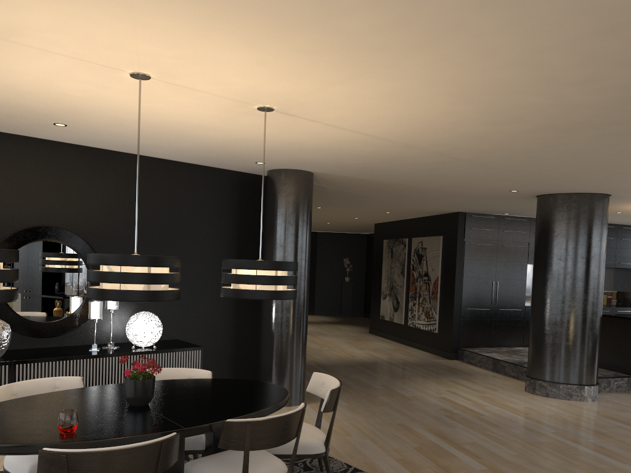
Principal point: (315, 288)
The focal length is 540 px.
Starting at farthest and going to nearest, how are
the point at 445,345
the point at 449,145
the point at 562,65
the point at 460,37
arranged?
1. the point at 445,345
2. the point at 449,145
3. the point at 562,65
4. the point at 460,37

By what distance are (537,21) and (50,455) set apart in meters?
2.82

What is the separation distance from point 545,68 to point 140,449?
110 inches

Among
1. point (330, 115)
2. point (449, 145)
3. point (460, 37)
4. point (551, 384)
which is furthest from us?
point (551, 384)

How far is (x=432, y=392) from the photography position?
7.34 meters

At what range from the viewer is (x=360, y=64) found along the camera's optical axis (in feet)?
9.51

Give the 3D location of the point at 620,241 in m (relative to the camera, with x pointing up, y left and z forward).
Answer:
(0.97, -6.23, 11.12)

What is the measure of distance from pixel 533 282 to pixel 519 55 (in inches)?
212

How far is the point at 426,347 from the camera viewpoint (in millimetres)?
10885

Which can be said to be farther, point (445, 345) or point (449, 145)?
point (445, 345)

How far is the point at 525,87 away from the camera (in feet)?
10.3

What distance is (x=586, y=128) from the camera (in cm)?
397

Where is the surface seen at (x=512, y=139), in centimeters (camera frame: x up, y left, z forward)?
(120, -159, 439)

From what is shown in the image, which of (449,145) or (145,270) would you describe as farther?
(449,145)

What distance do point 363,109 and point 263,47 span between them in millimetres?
1172

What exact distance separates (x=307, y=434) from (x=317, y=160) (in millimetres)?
2908

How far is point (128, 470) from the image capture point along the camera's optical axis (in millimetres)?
2499

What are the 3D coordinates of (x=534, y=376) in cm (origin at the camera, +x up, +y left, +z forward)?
(-121, -301, 747)

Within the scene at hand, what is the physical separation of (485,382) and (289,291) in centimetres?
544

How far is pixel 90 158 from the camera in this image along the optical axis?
17.6 ft

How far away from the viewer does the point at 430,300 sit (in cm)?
1076

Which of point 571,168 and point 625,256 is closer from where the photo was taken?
point 571,168

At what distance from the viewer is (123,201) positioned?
561cm
